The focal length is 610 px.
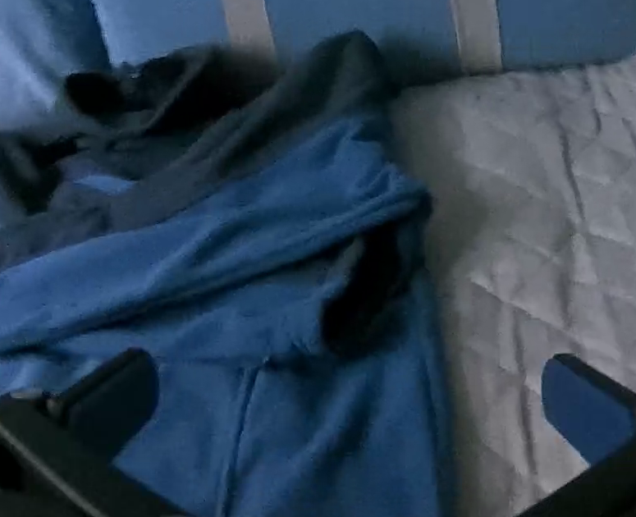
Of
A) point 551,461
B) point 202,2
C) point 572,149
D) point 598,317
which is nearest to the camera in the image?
point 551,461

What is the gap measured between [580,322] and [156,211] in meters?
0.329

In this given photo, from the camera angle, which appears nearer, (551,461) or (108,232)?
(551,461)

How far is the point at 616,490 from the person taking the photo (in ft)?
0.210

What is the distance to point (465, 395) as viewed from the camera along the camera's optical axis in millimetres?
346

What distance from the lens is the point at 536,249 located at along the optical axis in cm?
40.7

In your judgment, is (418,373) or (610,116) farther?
(610,116)

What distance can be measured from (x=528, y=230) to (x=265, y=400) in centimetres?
22.2

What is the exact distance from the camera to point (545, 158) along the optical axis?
1.515 feet

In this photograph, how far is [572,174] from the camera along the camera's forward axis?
447 millimetres

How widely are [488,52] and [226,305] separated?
353 mm

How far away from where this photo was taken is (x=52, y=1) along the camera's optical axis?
589 mm

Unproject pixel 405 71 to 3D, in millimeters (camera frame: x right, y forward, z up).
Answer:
(84, 568, 181)

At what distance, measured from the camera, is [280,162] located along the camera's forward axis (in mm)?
468

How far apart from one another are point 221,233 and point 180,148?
18.0cm

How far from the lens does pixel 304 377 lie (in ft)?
1.147

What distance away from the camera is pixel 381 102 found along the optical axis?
494 mm

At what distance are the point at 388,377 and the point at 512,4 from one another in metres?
0.375

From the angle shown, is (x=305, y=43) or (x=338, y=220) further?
(x=305, y=43)

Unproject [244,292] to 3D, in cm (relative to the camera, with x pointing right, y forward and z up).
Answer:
(-4.8, 39.5, -2.2)

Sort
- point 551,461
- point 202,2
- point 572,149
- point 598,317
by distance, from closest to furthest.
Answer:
point 551,461
point 598,317
point 572,149
point 202,2

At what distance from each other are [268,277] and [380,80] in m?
0.209

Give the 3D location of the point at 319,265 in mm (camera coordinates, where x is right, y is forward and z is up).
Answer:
(1, 393, -4)
